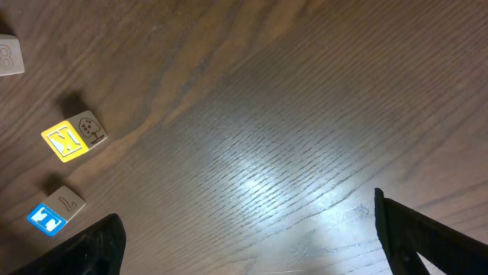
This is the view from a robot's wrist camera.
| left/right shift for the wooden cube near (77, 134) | left by 13.6 cm |
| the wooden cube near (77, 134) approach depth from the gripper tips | 11.2 cm |
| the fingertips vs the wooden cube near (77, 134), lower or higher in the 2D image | lower |
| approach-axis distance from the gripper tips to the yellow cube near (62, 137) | 11.2 cm |
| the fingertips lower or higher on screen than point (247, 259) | higher |
